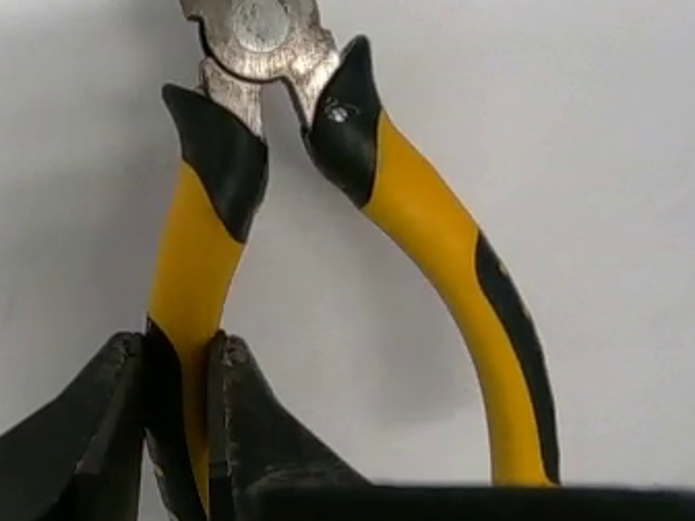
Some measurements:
Pixel x=619, y=348 is how far from the camera? [mm] A rough figure will do. Leave out the unit. -> 215
The pliers at pixel x=263, y=25 or pixel x=673, y=242, farther from camera? -> pixel x=673, y=242
In terms of distance to the camera, which is greater: pixel x=56, y=408 or pixel x=69, y=38? -> pixel x=69, y=38
